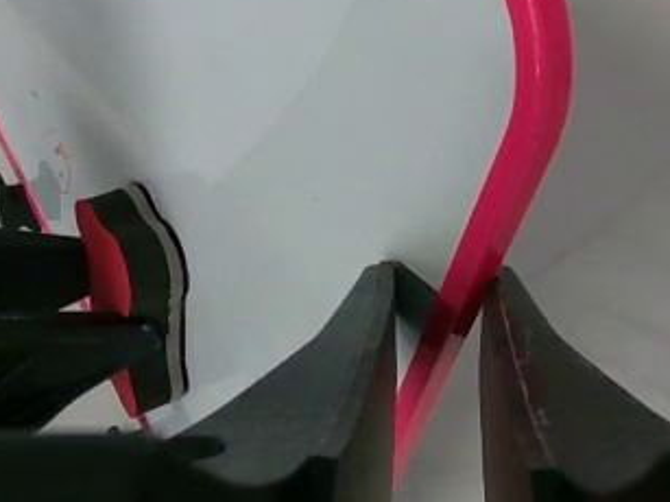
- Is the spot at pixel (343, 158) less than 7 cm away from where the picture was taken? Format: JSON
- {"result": false}
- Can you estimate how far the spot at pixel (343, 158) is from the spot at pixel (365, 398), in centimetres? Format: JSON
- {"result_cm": 7.6}
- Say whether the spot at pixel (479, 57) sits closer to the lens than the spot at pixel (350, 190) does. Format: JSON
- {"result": true}
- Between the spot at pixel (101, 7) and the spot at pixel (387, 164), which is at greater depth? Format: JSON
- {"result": "spot at pixel (101, 7)"}
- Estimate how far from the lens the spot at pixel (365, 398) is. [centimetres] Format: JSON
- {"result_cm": 9.2}
